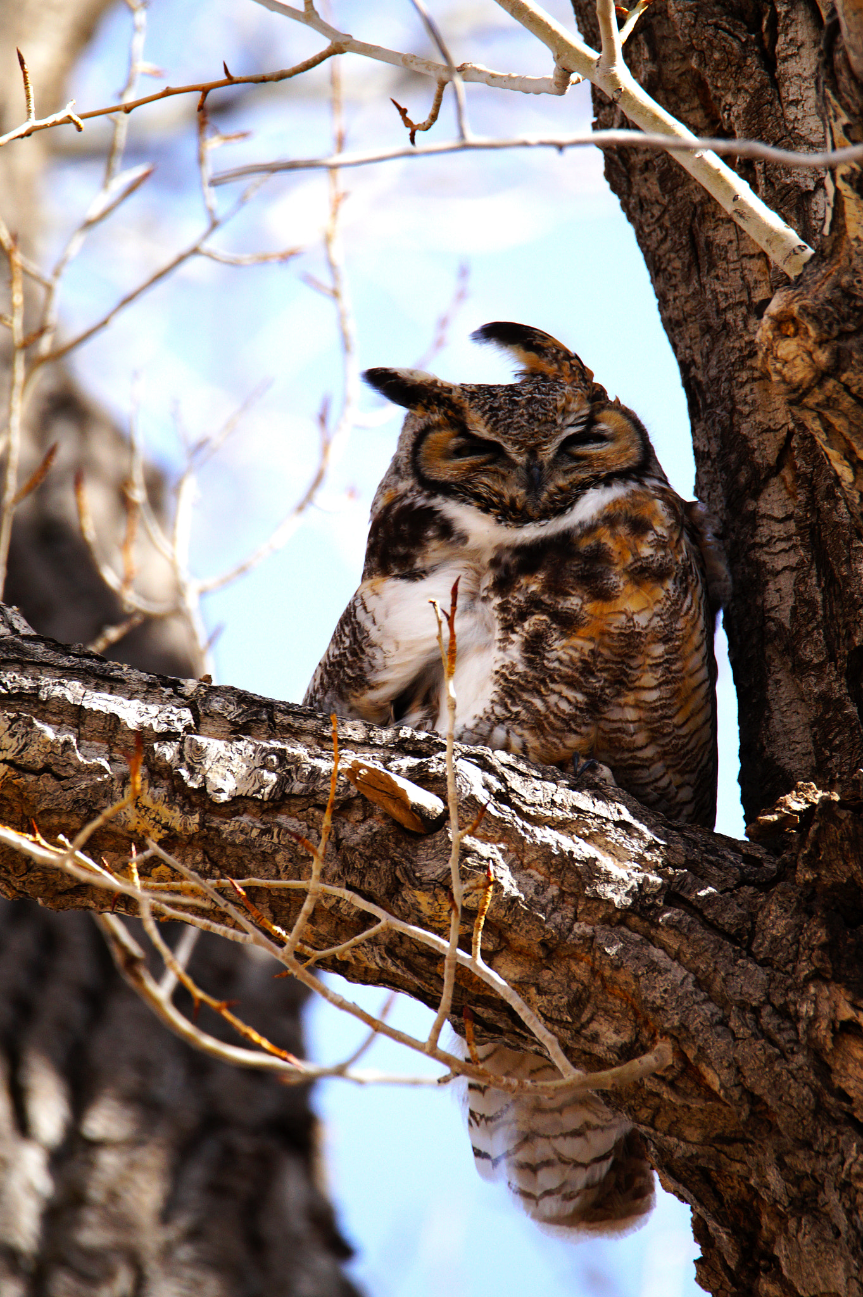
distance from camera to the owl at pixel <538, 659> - 112.5 cm
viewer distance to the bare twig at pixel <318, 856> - 90.7 cm
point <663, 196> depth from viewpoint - 120.7 cm
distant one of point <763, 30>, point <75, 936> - point <75, 936>
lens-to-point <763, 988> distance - 92.5 cm
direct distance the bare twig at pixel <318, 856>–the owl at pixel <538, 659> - 27.4 cm
